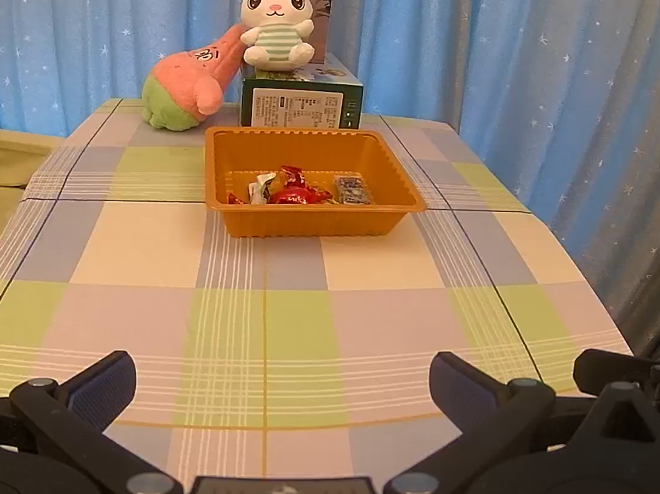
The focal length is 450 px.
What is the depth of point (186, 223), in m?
0.584
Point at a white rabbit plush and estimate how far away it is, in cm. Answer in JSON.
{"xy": [276, 20], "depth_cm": 69.0}
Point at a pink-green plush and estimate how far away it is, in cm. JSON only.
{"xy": [183, 90], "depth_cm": 75.4}
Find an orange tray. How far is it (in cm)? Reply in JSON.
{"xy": [314, 226], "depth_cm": 56.3}
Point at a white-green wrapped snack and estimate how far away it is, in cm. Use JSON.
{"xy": [259, 187], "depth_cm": 61.4}
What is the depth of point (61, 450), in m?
0.066
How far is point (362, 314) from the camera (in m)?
0.478
